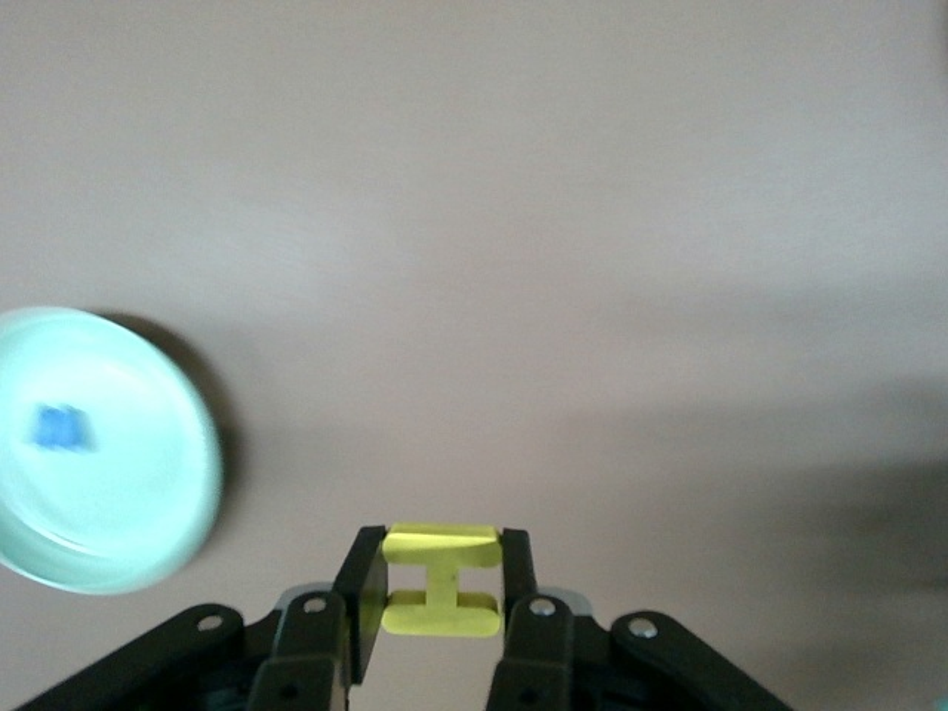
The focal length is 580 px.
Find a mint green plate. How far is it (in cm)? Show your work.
Pixel: (110, 452)
Edge pixels: (111, 322), (111, 593)
Span in the image = 593 - 322 = 271 px
True span ≈ 19.4 cm
Depth = focal length × true span / span in the image = 580 × 19.4 / 271 = 41.5 cm
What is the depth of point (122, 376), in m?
0.400
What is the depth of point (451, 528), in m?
0.153
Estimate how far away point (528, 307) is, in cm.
38.0
